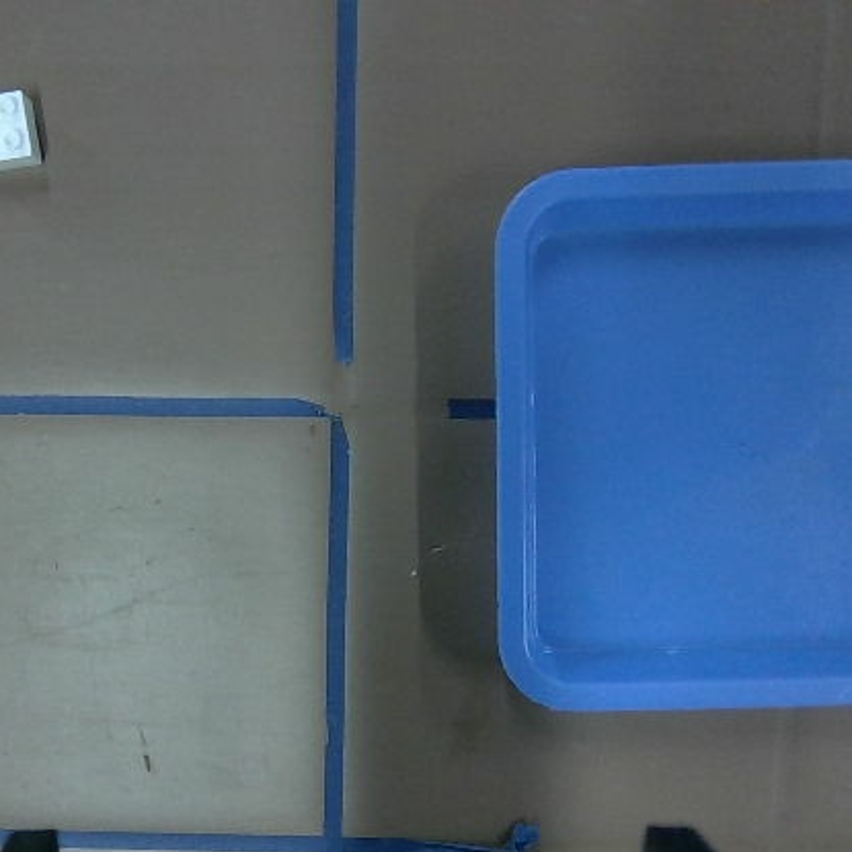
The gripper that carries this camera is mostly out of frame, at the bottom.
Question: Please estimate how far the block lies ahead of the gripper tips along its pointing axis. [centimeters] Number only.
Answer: 34.4

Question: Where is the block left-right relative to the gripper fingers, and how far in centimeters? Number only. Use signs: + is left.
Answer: 15.6

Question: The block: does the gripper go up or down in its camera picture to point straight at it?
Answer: up

